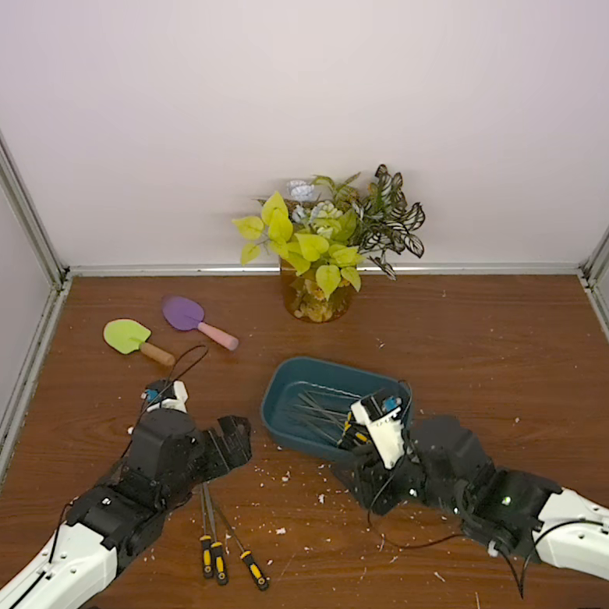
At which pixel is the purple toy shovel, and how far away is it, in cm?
(188, 316), 116.8 cm
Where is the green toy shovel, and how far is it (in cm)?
(129, 338), 112.6 cm
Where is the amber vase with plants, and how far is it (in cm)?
(325, 229), 103.8 cm
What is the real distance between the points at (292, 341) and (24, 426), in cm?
51.5
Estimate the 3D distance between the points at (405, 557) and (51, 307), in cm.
90.0
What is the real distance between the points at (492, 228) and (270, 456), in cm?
65.2
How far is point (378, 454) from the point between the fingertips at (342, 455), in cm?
10.1
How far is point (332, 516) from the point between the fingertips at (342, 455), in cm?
15.3
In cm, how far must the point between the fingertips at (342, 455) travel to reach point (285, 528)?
18.0
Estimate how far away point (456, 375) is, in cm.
107.7
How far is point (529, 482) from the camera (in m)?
0.601
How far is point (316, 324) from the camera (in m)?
1.151
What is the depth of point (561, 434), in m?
0.991
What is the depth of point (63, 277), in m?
1.265
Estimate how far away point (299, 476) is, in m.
0.942
